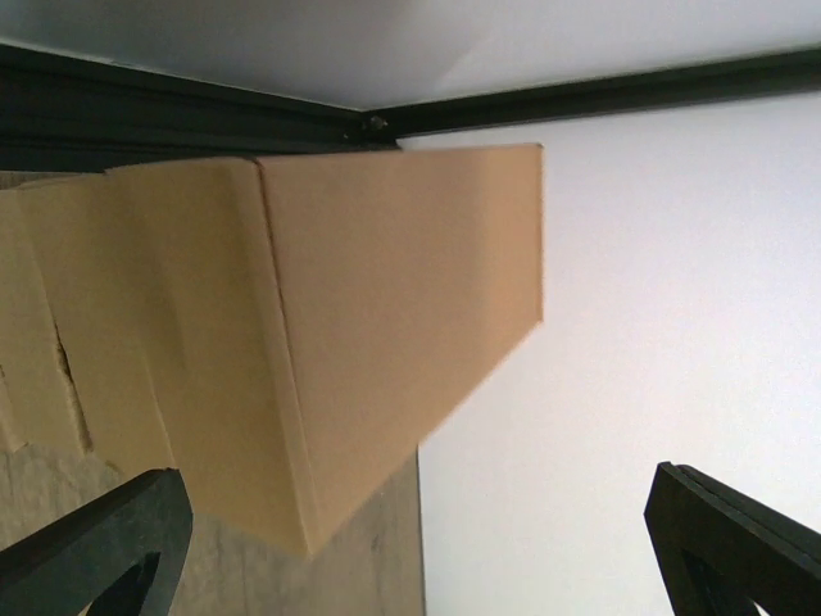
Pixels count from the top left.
the box located at [291, 313] measured width:
9.0 cm
the box located at [291, 313] span:
16.6 cm
lens-to-box located at [291, 313] distance:
10.8 cm
